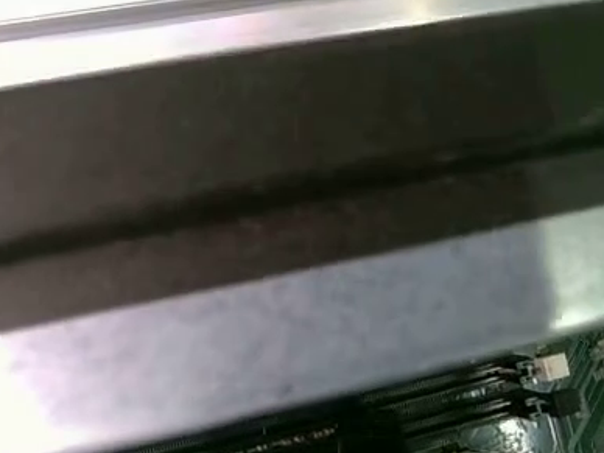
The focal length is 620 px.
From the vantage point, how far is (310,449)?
17.3 cm

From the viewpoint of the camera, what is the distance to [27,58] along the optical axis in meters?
0.205

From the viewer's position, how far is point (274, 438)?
173 millimetres

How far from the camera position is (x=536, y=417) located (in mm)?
180

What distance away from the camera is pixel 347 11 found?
217 mm

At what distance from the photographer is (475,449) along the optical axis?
0.176 m

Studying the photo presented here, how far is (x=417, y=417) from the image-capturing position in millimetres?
171

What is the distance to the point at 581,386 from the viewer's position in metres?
0.183

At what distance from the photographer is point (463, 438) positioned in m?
0.177
